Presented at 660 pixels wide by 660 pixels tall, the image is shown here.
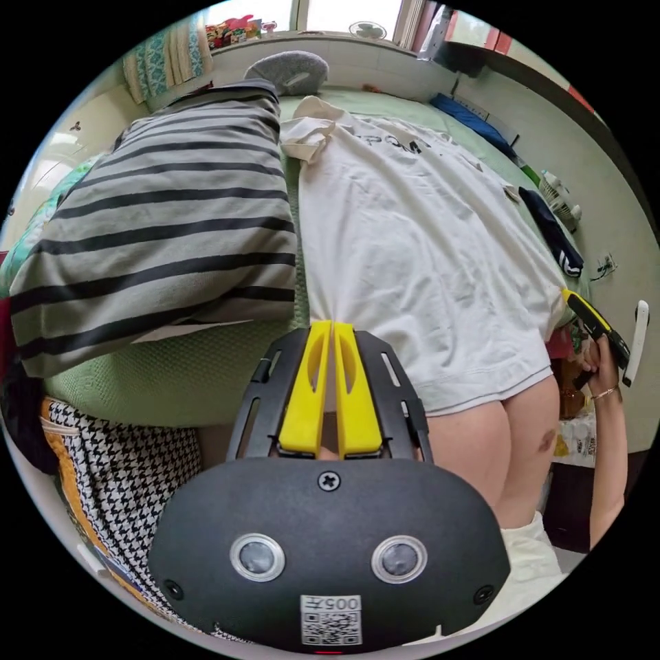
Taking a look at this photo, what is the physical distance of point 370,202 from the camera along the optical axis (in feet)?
0.897

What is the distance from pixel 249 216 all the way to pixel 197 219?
5.2cm

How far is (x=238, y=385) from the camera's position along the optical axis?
0.220 meters

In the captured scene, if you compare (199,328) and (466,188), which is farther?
(466,188)

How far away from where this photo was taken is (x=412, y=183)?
0.298 meters

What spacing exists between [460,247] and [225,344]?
0.385 m

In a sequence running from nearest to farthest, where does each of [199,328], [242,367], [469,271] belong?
[199,328], [242,367], [469,271]

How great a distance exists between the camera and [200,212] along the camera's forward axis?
0.133 meters

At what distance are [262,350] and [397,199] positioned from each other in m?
0.332

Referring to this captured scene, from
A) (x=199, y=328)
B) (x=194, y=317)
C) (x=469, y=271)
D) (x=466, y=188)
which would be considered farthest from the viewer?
(x=466, y=188)

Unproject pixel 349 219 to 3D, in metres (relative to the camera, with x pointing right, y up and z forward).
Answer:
(0.024, 0.171, 0.261)

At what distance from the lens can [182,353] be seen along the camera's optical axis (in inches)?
7.68

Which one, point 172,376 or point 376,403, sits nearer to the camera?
point 376,403

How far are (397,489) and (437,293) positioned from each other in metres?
0.256

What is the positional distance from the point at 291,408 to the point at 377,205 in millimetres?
327

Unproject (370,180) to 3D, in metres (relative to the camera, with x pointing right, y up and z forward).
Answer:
(0.068, 0.283, 0.288)

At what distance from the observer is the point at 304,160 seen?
0.904 ft

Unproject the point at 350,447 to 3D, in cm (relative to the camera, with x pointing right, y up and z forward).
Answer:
(0.6, -4.1, 6.2)

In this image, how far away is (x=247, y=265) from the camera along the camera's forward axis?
16.8 centimetres

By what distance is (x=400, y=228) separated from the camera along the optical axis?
0.855ft

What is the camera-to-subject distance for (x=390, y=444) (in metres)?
0.061

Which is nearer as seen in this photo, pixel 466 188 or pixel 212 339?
pixel 212 339

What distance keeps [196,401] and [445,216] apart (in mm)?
508
